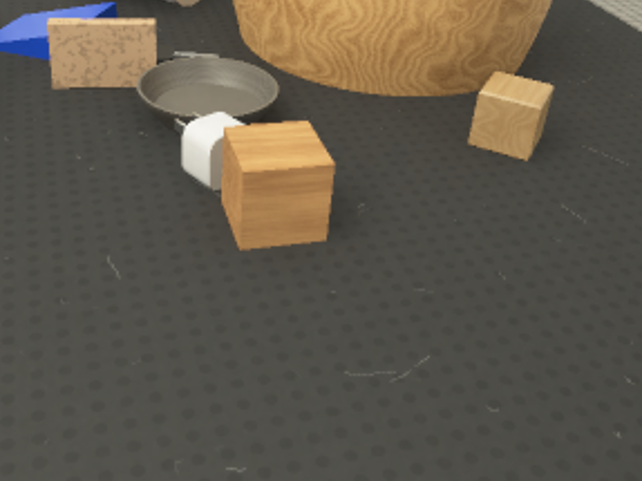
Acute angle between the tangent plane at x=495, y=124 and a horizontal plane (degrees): 90°
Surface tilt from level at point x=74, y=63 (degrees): 90°
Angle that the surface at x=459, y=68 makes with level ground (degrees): 77°
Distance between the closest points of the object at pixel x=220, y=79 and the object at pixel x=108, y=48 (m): 0.006 m
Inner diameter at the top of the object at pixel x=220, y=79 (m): 0.083 m
